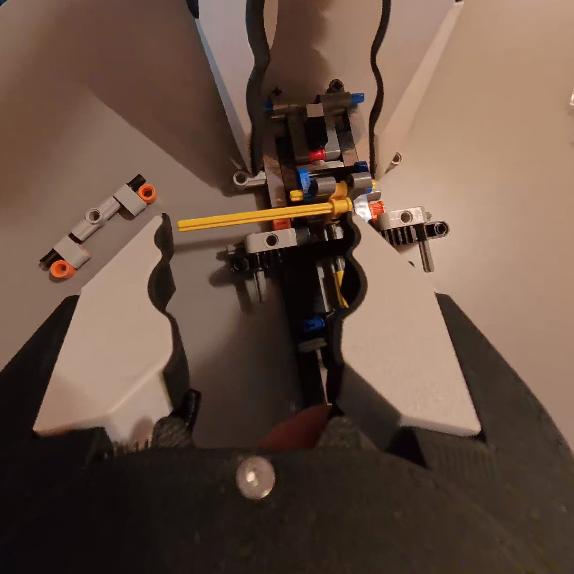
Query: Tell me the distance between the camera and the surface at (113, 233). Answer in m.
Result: 0.149
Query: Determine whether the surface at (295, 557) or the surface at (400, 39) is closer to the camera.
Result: surface at (295, 557)
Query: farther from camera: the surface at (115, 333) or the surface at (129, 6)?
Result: surface at (129, 6)
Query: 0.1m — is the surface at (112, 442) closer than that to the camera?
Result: Yes
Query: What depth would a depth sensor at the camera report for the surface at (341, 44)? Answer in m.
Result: 0.176
